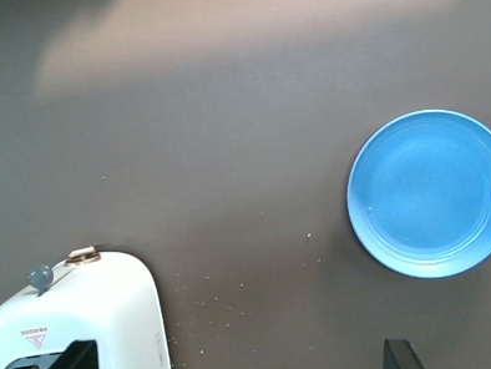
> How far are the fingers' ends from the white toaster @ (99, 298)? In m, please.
0.330
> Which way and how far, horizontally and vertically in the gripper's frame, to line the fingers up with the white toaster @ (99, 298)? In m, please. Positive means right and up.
[-0.153, -0.085]
